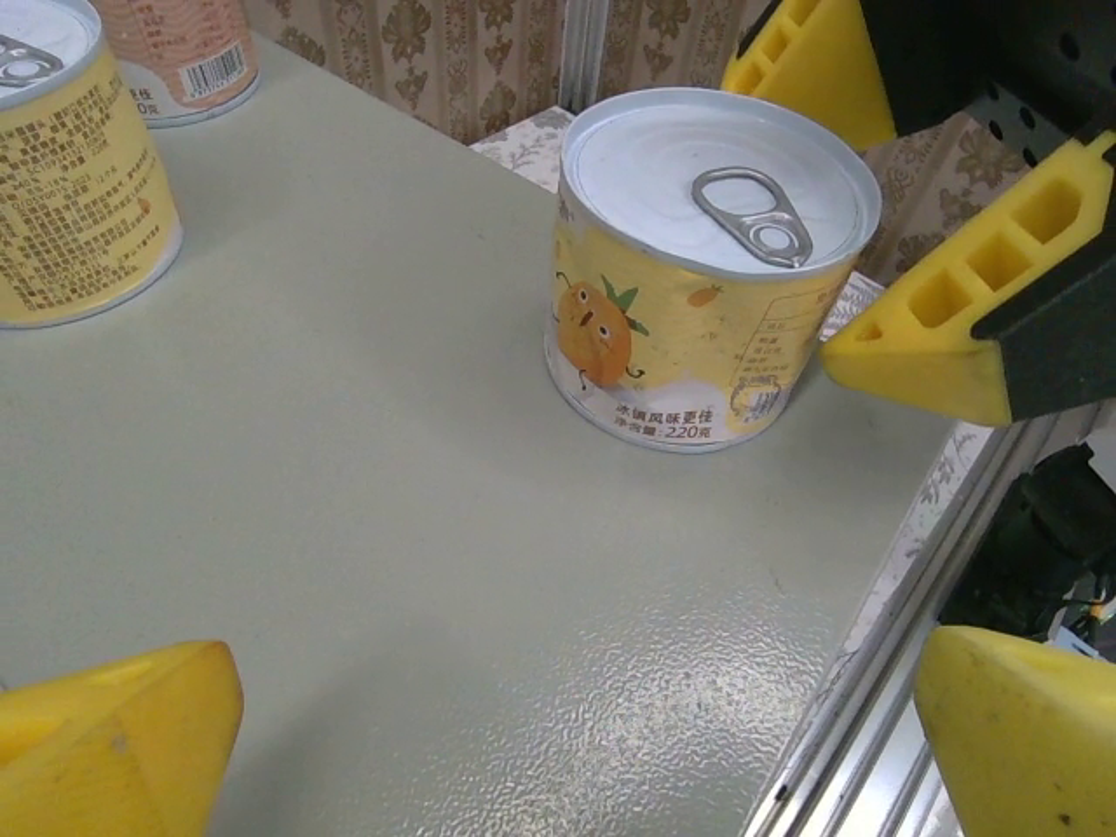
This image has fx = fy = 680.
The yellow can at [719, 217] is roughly 6 cm across.
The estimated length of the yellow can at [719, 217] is 9 cm.
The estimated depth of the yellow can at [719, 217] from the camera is 14 cm.
